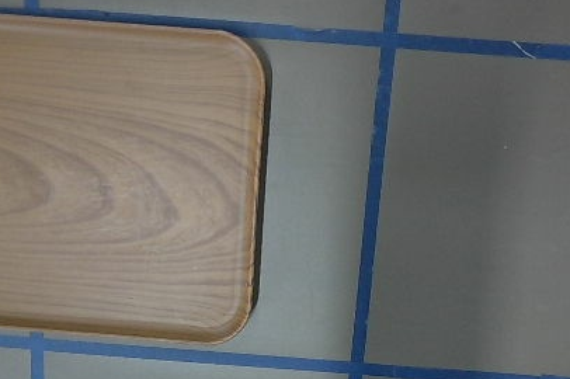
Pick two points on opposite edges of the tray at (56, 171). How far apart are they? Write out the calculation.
True span ≈ 22.7 cm
Edge pixels: (40, 329), (63, 20)
Apparent span = sqrt((63 - 40)^2 + (329 - 20)^2) = 310 px
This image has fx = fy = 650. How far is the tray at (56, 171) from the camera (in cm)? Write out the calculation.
Distance from the camera = focal length * true span / apparent span = 650 * 22.7 / 310 = 47.6 cm
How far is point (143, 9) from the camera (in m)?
0.44
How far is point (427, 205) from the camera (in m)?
0.47
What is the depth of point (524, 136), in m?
0.45
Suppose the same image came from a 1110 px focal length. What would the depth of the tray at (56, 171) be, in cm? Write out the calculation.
Distance from the camera = focal length * true span / apparent span = 1110 * 22.7 / 310 = 81.3 cm
